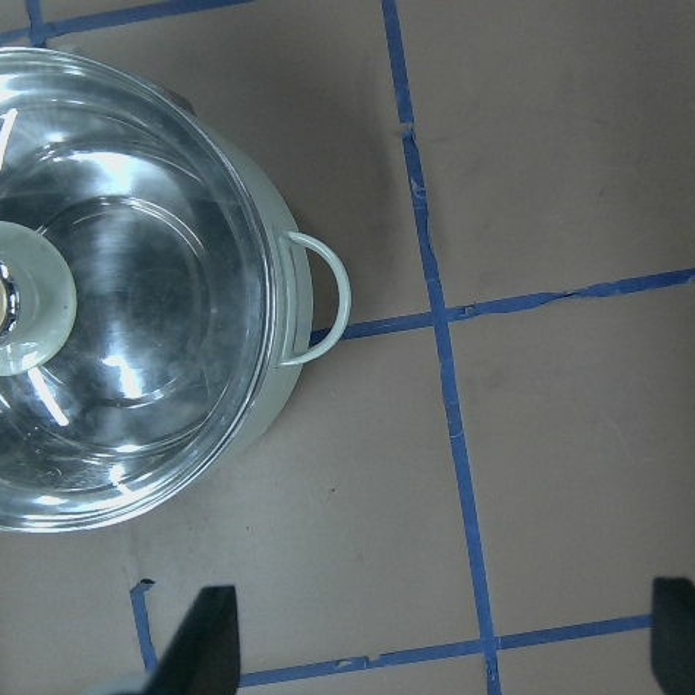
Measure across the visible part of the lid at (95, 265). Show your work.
True span ≈ 23.6 cm
Endpoints: (95, 63), (95, 524)
Span in the image = 524 - 63 = 461 px
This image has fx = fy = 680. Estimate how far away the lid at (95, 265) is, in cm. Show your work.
Depth = focal length · true span / span in the image = 680 · 23.6 / 461 = 34.8 cm
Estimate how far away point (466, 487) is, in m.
0.478
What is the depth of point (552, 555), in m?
0.480
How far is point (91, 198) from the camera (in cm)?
38.1
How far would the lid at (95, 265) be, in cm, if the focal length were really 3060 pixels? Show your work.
Depth = focal length · true span / span in the image = 3060 · 23.6 / 461 = 156.7 cm
